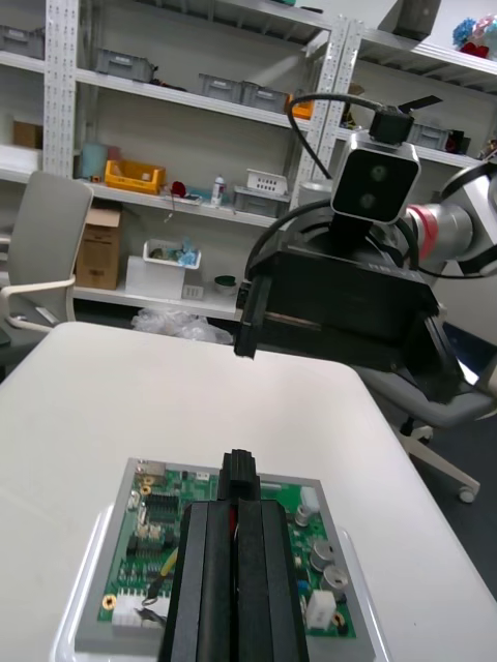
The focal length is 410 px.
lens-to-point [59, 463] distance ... 0.6 m.
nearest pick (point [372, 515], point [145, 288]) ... Point [372, 515].
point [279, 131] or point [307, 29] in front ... Point [307, 29].
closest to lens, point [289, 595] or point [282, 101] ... Point [289, 595].
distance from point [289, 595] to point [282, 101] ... 2.6 m.
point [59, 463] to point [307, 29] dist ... 2.6 m.
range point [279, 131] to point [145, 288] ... 1.4 m.
